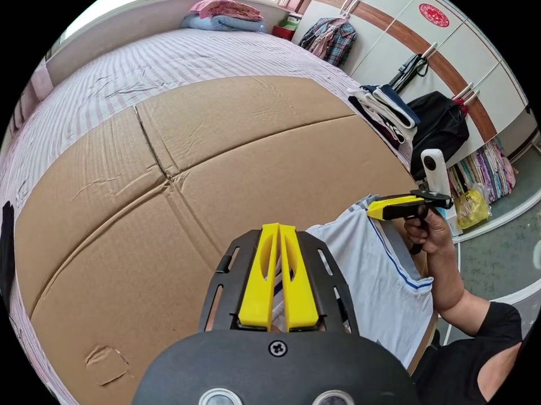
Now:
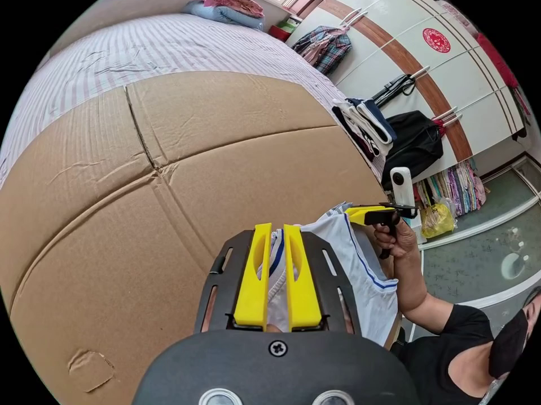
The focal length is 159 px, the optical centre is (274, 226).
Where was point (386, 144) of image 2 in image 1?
[409, 129]
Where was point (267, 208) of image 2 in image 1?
[281, 207]
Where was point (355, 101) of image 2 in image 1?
[370, 88]
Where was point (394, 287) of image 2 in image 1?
[429, 286]
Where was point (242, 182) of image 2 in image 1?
[254, 183]
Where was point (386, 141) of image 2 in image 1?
[409, 125]
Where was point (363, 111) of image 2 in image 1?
[380, 97]
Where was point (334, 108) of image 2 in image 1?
[351, 98]
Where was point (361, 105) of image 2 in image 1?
[377, 91]
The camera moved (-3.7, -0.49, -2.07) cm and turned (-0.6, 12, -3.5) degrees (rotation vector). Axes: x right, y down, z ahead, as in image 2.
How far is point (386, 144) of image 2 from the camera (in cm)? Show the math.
Same point in image 1: (409, 129)
Lens distortion: too large to triangulate
Depth ≈ 80.0 cm
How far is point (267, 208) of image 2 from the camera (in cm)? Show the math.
Same point in image 1: (281, 207)
Lens distortion: small
With the camera's turn undone = (281, 207) rotated by (0.6, -12, 3.5) degrees = (249, 205)
Disparity in x = 249 − 267 = -18 px
Pixels from centre = 249 − 274 = -25 px
Depth = (focal length × move right − pixels from centre × move ahead) / disparity = (159 × (-3.7) − (-25) × (-2.07)) / (-18) = (-588.3 − 51.75) / (-18) = -640.05 / (-18) = 35.6 cm
